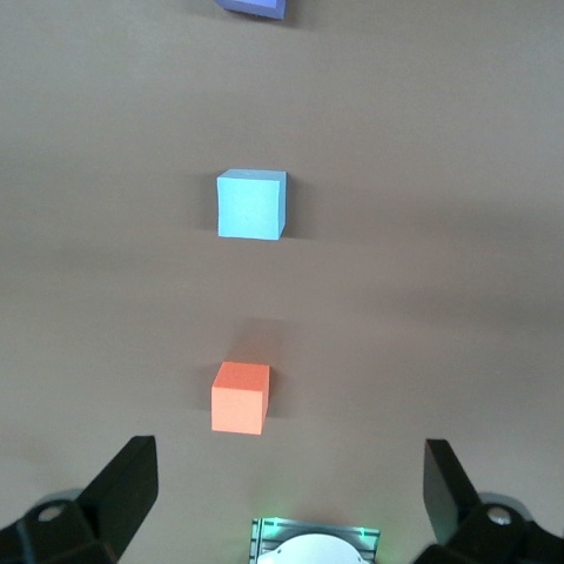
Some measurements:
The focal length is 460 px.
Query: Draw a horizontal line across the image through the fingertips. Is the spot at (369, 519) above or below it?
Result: below
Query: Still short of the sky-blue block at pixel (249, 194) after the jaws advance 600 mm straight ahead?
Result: no
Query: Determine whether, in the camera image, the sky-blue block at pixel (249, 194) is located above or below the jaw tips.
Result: above
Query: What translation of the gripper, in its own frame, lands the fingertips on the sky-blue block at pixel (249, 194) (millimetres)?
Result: 59 mm left; 113 mm up; 294 mm forward
